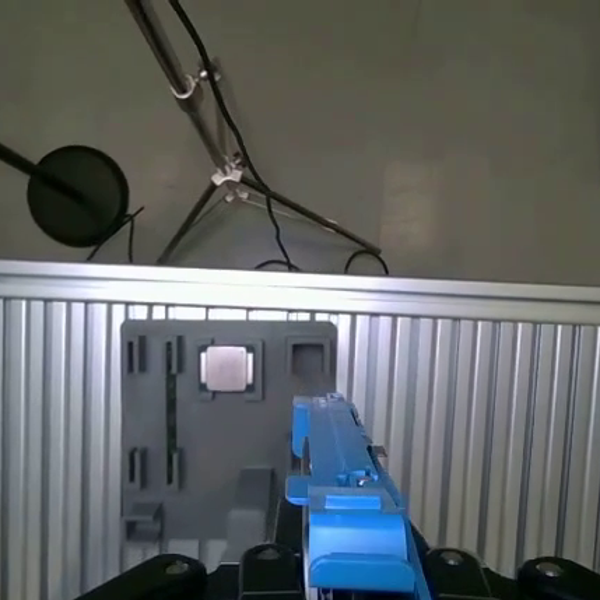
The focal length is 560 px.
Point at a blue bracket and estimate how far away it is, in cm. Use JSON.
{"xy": [361, 546], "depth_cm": 11.2}
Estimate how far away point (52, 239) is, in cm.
125.1
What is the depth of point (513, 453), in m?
0.546
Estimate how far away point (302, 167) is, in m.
1.318
